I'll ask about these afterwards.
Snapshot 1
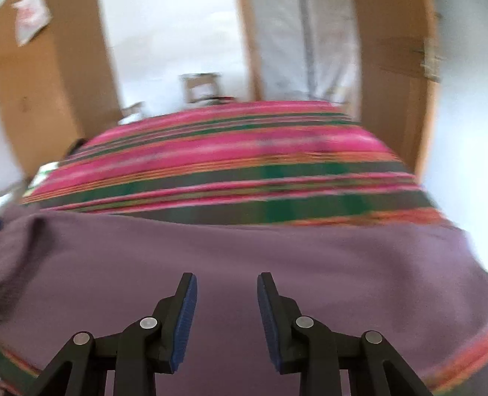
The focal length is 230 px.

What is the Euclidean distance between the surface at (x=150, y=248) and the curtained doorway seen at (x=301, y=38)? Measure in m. roughly 1.805 m
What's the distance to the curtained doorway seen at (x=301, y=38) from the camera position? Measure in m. roughly 1.380 m
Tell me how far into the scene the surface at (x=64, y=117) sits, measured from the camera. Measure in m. roughly 0.948 m
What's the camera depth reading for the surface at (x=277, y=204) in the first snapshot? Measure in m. roughly 0.227 m
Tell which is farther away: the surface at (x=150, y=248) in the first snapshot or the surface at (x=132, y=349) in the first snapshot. the surface at (x=150, y=248) in the first snapshot
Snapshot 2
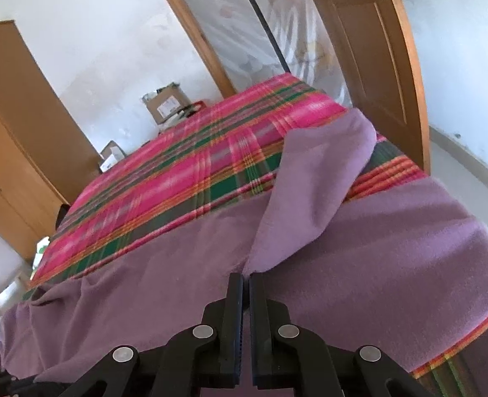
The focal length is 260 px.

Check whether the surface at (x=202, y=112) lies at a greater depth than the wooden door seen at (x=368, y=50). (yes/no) no
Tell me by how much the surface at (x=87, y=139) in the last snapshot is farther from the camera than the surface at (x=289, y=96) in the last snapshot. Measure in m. roughly 1.038 m
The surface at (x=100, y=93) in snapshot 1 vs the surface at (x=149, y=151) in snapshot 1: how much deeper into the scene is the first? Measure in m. roughly 0.785 m
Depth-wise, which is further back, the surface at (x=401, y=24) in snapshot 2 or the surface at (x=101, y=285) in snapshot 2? the surface at (x=401, y=24) in snapshot 2
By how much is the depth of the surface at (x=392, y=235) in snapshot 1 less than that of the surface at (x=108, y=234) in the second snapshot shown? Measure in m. 0.234 m
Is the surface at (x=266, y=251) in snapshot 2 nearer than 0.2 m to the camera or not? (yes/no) yes
